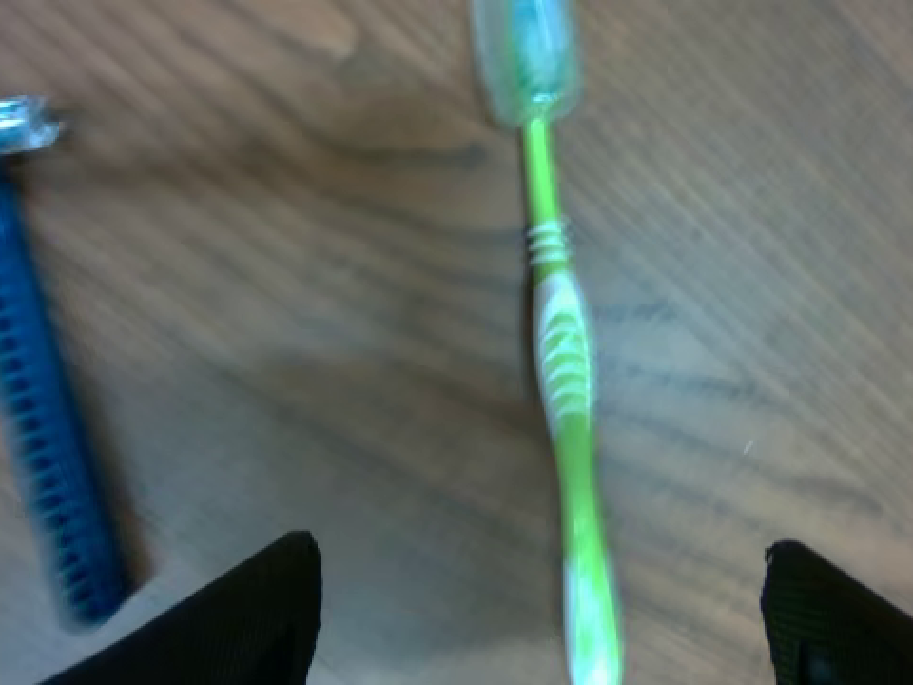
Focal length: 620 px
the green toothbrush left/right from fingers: Left 0.5 cm
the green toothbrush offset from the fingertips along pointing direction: 7.6 cm
